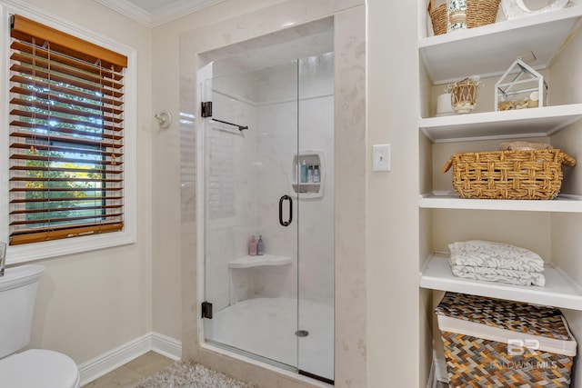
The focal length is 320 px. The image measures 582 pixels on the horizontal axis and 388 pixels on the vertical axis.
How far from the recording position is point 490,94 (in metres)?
1.68

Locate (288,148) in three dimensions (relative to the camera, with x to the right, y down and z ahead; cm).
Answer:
(-1, -30, 208)

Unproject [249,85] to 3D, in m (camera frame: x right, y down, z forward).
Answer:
(-0.29, -0.75, 2.21)

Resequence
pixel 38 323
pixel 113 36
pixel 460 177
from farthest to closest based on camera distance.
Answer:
pixel 113 36 > pixel 38 323 > pixel 460 177

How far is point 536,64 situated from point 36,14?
2.61 meters

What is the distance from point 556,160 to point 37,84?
249 cm

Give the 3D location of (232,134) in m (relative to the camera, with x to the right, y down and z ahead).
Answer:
(-0.41, -0.42, 2.25)

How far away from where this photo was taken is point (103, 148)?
2.10 meters

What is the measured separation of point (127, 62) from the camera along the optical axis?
221 centimetres

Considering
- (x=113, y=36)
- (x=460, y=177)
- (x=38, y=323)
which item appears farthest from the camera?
(x=113, y=36)

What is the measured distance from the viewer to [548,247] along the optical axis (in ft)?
5.17

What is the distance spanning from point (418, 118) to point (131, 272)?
6.90ft

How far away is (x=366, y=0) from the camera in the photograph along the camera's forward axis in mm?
1521

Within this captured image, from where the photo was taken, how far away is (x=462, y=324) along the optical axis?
139 cm

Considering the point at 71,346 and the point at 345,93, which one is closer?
the point at 345,93

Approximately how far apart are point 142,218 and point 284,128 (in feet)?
4.03

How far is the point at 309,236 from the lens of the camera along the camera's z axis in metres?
1.99

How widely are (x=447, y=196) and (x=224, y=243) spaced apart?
1.47 metres

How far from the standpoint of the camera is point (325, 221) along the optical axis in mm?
1879

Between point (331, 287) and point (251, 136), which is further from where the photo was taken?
point (251, 136)

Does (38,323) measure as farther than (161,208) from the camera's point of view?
No

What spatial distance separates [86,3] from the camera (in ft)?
6.50

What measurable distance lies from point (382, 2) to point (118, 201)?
6.59 ft
